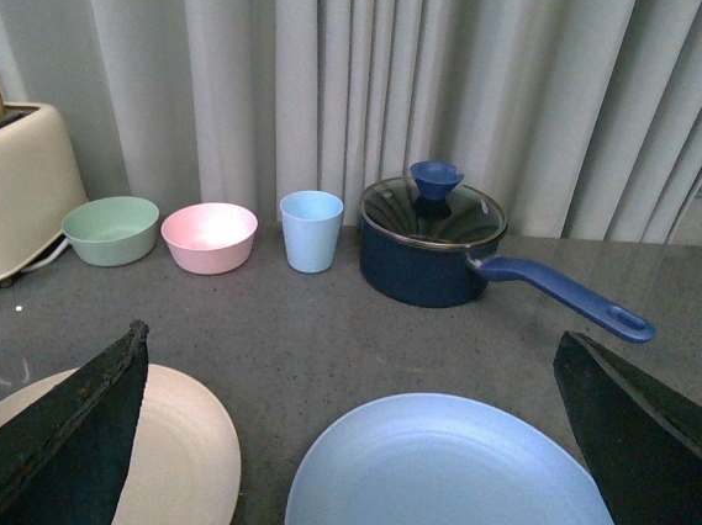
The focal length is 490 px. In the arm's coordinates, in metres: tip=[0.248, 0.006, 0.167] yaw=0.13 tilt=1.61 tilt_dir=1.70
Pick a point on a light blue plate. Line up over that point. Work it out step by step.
Light blue plate: pixel (410, 457)
Going straight down, the gripper lands: below the image
Offset right in the image ≈ 0.066 m
Offset up in the image ≈ 0.176 m
Image right, in the arm's axes = (cos(yaw), sin(yaw)) = (cos(0.13), sin(0.13)) = (0.992, 0.130)
Image up, in the arm's axes = (-sin(yaw), cos(yaw)) = (-0.130, 0.992)
Move = offset right × image right + offset up × image up = 0.066 × (0.992, 0.130) + 0.176 × (-0.130, 0.992) = (0.043, 0.183) m
New position = tip + move = (0.248, 0.006) + (0.043, 0.183) = (0.291, 0.189) m
Length of the move = √(0.043² + 0.183²) = 0.188 m
Lined up before moving (within 0.02 m)? 0.188 ≥ 0.02, so no
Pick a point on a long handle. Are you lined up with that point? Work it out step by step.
Long handle: pixel (594, 306)
Going straight down, the gripper lands: below the image
Offset right in the image ≈ 0.234 m
Offset up in the image ≈ 0.265 m
Image right, in the arm's axes = (cos(yaw), sin(yaw)) = (cos(0.13), sin(0.13)) = (0.992, 0.130)
Image up, in the arm's axes = (-sin(yaw), cos(yaw)) = (-0.130, 0.992)
Move = offset right × image right + offset up × image up = 0.234 × (0.992, 0.130) + 0.265 × (-0.130, 0.992) = (0.198, 0.293) m
New position = tip + move = (0.248, 0.006) + (0.198, 0.293) = (0.446, 0.299) m
Length of the move = √(0.198² + 0.293²) = 0.354 m
Lined up (within 0.02 m)? 0.354 ≥ 0.02, so no
